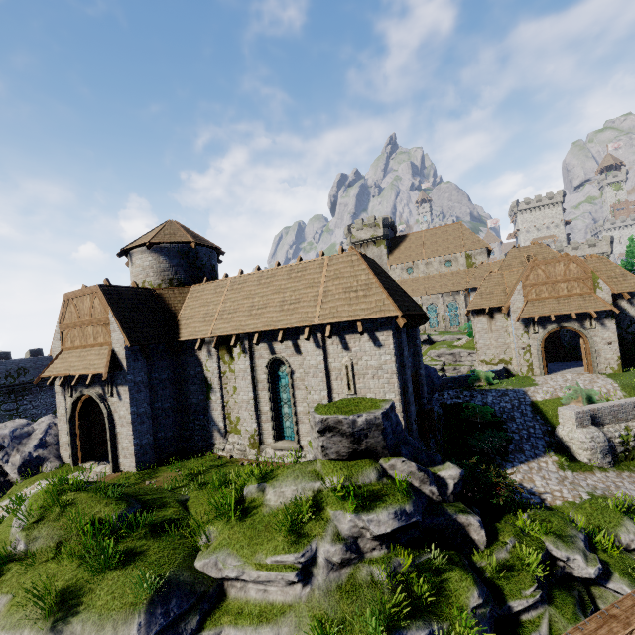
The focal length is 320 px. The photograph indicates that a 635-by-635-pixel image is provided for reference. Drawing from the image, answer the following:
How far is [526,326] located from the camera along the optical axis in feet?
84.2

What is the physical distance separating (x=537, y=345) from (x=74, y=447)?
31803mm

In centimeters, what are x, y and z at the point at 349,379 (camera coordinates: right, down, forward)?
(134, 258, 1320)

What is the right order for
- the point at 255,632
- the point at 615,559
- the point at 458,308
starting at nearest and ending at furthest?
the point at 255,632
the point at 615,559
the point at 458,308

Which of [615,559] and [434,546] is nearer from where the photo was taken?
[434,546]

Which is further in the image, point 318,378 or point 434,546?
point 318,378

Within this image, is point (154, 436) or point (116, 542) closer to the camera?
point (116, 542)

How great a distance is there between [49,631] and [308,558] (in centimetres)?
564

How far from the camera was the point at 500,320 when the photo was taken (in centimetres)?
2909

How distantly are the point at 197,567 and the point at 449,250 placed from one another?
5126 cm

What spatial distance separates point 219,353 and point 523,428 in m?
17.5

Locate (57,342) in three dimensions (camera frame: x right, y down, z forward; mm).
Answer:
(-14227, 1382, 17344)

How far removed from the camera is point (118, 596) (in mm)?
7059

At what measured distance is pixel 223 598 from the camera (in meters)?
7.69

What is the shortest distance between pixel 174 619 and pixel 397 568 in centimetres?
528

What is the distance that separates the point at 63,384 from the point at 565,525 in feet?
75.4

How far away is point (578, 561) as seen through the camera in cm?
923

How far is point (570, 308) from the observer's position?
23969 mm

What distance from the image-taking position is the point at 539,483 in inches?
540

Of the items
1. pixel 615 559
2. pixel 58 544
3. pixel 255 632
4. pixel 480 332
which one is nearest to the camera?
pixel 255 632

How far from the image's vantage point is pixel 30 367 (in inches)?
1345

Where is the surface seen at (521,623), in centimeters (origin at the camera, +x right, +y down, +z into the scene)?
(515, 774, 802)

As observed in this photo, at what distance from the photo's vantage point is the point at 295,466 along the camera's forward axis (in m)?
10.1
